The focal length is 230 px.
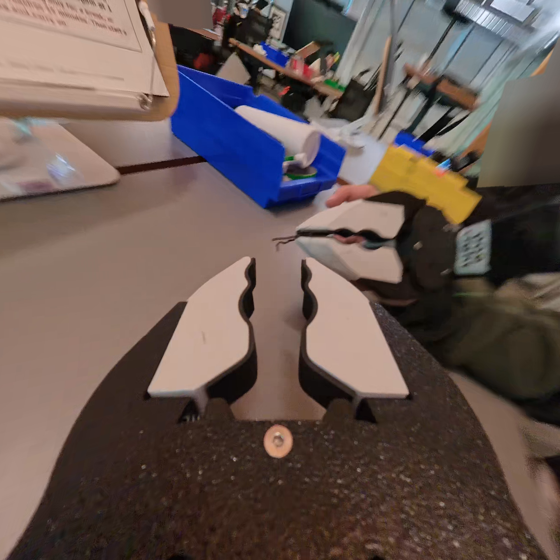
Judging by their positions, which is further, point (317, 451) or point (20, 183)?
point (20, 183)

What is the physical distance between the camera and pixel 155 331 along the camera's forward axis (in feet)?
0.26

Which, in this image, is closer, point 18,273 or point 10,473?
point 10,473

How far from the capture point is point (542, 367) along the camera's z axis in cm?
25.7

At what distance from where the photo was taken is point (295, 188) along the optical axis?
0.39m

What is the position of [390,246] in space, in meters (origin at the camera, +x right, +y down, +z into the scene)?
(0.089, -0.027, 0.189)

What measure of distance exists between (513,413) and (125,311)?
0.44 meters

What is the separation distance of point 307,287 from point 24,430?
171 millimetres

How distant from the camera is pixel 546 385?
26.2cm

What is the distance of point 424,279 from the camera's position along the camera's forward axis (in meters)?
0.20

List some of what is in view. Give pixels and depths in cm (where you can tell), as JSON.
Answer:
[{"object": "yellow bin", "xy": [424, 185], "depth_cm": 65.6}, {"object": "white roll", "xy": [281, 133], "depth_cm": 44.6}, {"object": "grey table", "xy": [91, 257], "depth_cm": 21.2}, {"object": "blue bin", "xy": [230, 142], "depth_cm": 36.9}, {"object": "wire", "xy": [283, 239]}]

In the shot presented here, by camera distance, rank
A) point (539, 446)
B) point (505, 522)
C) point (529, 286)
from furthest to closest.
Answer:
point (529, 286), point (539, 446), point (505, 522)

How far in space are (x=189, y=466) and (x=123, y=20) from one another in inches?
13.49

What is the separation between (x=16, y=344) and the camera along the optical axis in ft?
0.49

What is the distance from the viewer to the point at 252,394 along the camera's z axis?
0.611ft

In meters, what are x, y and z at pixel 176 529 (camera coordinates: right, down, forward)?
(-0.017, 0.041, 0.038)

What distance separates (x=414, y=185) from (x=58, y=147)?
0.76m

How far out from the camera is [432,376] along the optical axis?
6.6cm
